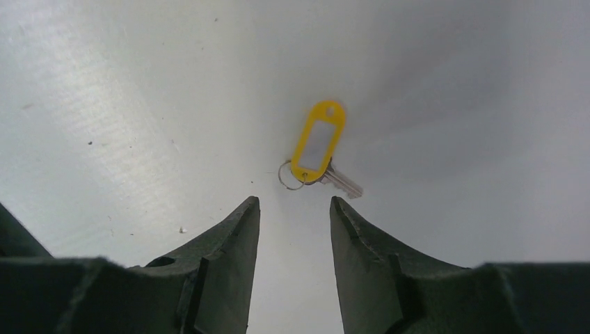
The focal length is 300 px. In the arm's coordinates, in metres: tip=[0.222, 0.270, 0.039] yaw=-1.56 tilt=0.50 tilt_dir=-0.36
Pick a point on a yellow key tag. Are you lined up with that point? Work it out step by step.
Yellow key tag: at (326, 118)
Where the gripper would land: (283, 173)
Offset right in the image ≈ 0.025 m
Offset up in the image ≈ 0.033 m
Image right, in the arm's axes = (cos(yaw), sin(yaw)) = (cos(-1.56), sin(-1.56)) = (0.011, -1.000)
Image up, in the arm's axes = (-sin(yaw), cos(yaw)) = (1.000, 0.011)
Move = offset right · image right + offset up · image up = 0.025 · (0.011, -1.000) + 0.033 · (1.000, 0.011) = (0.033, -0.025) m
Target = tip + move = (0.222, 0.270) + (0.033, -0.025) = (0.255, 0.245) m
Length of the move = √(0.033² + (-0.025)²) = 0.041 m
Lined up (within 0.02 m)? 0.041 ≥ 0.02, so no
